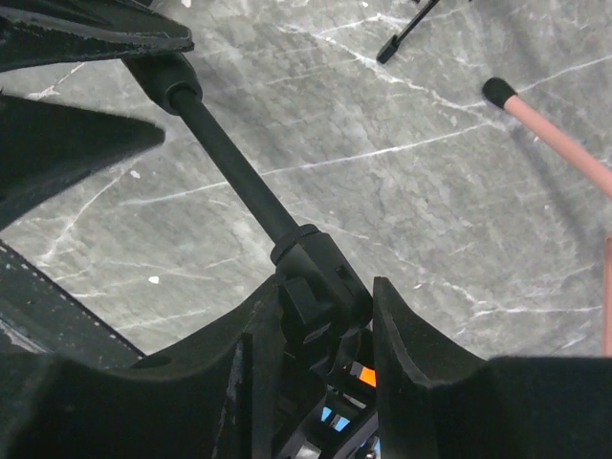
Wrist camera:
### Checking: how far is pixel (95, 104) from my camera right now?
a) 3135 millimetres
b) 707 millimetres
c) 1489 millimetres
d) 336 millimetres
d) 336 millimetres

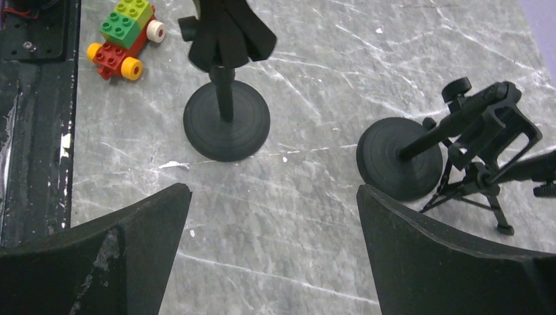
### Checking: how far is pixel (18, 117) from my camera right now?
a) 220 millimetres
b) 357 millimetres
b) 357 millimetres

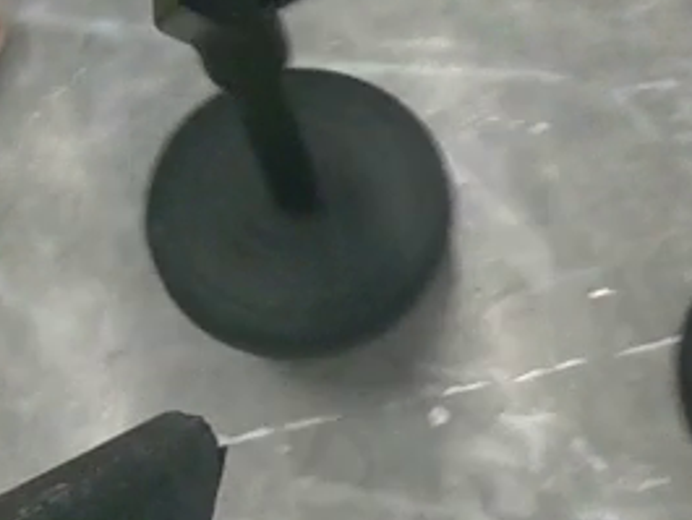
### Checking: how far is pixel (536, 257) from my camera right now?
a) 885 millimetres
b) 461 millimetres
b) 461 millimetres

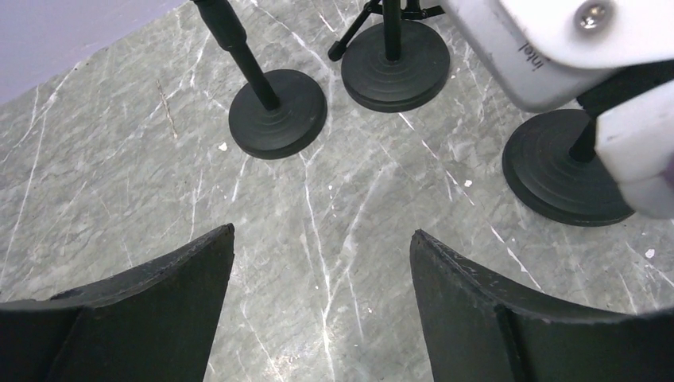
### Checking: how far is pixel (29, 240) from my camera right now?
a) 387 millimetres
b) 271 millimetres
a) 387 millimetres

